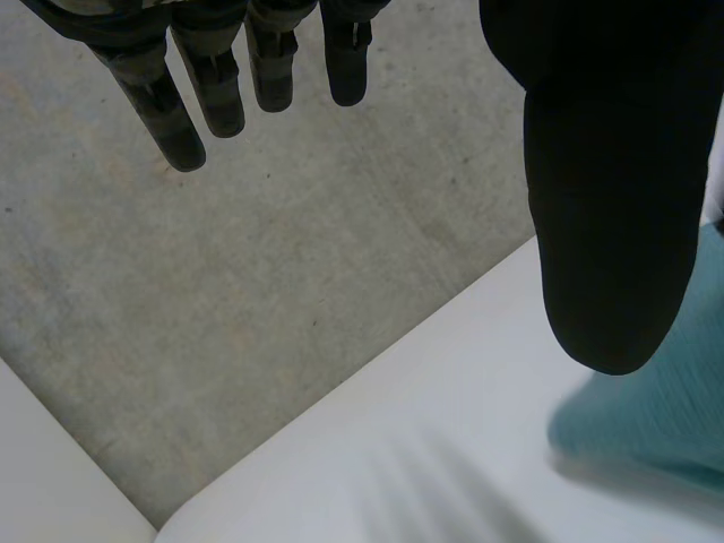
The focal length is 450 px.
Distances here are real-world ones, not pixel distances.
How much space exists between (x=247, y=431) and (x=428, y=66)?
625mm

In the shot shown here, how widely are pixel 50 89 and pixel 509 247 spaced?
2.310ft

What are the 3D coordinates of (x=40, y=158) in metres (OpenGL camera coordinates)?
(-0.431, 0.156, -0.588)

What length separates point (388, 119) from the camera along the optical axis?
26.73 inches

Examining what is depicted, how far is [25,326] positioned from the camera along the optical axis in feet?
1.95

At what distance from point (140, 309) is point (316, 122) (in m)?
0.37

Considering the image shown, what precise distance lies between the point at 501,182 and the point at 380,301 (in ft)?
0.91

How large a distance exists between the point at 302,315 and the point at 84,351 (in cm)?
30.5

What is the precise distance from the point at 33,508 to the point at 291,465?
0.925ft

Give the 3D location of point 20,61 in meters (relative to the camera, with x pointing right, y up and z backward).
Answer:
(-0.448, 0.280, -0.578)

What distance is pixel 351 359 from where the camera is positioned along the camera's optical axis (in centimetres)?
69.0

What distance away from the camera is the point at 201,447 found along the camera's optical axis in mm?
654

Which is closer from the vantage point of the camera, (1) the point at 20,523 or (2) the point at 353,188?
(1) the point at 20,523

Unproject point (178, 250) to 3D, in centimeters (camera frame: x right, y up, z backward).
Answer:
(-26.2, 3.5, -62.9)

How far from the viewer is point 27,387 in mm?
600

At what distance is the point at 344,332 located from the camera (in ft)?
2.25

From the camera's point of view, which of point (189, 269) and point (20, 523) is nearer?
point (20, 523)

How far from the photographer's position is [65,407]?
61.2cm

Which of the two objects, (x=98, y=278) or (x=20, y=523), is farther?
(x=98, y=278)

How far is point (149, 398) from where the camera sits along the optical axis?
63.4 centimetres

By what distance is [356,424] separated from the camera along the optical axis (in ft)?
1.87
